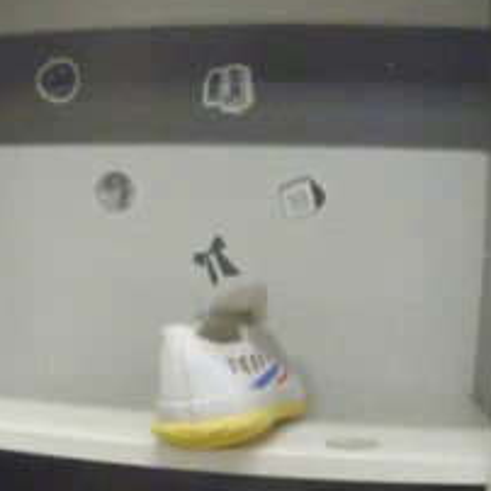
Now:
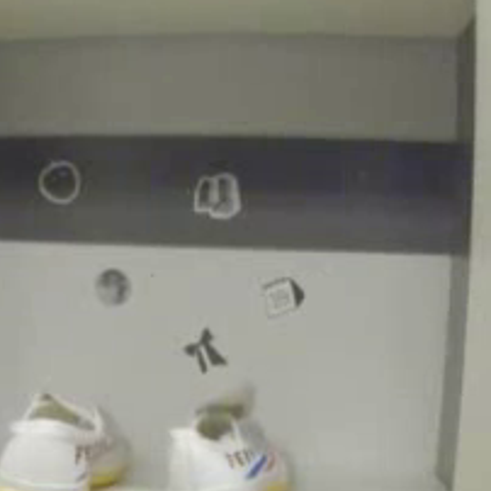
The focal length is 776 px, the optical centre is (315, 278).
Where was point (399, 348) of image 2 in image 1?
[432, 253]
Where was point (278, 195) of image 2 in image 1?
[295, 88]
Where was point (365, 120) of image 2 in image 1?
[392, 6]
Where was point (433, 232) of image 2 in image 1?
[470, 125]
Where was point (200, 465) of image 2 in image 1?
[198, 371]
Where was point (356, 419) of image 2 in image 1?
[382, 331]
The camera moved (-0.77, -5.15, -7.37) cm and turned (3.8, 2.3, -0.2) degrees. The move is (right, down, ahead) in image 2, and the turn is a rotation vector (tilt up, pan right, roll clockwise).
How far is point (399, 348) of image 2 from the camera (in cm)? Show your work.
Match in image 1: (432, 253)
Lens distortion: too large to triangulate
Depth by eye ≈ 74.7 cm
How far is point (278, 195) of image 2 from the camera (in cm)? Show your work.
Match in image 1: (295, 88)
Lens distortion: too large to triangulate
Depth by eye ≈ 74.0 cm
